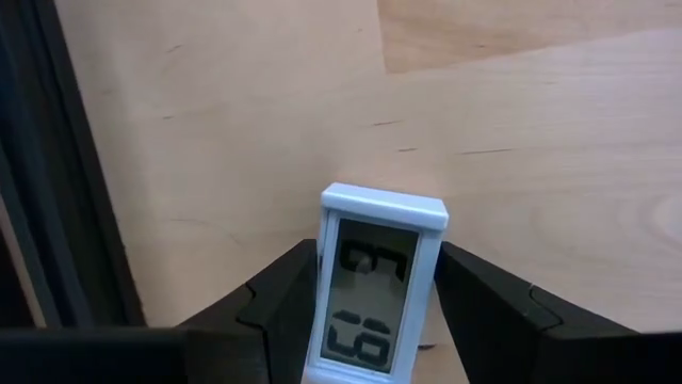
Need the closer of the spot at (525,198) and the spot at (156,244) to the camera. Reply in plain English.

The spot at (525,198) is closest.

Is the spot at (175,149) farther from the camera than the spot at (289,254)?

Yes.

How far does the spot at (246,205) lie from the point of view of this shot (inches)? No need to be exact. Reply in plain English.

Somewhere near 5 in.

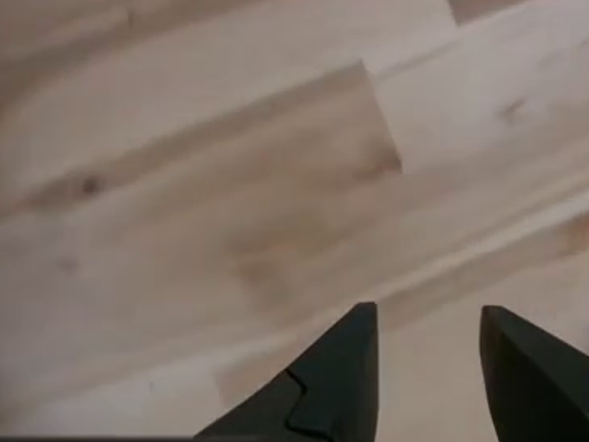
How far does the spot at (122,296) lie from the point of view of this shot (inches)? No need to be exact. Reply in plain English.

Somewhere near 8 in.

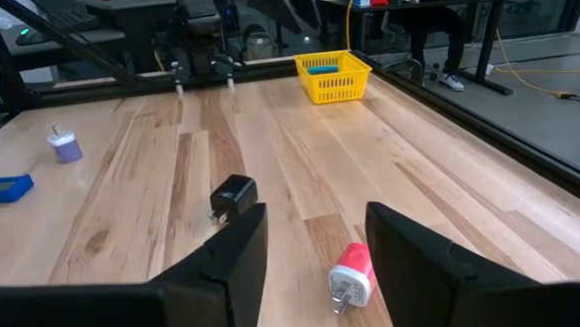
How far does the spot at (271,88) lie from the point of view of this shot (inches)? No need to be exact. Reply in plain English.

Somewhere near 28 in.

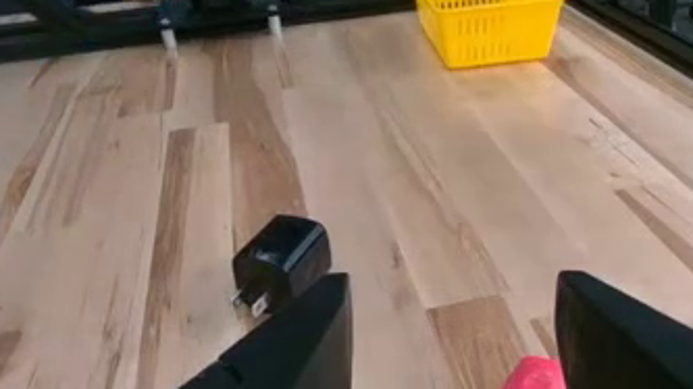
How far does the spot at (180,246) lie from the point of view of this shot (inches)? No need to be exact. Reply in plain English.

Somewhere near 16 in.

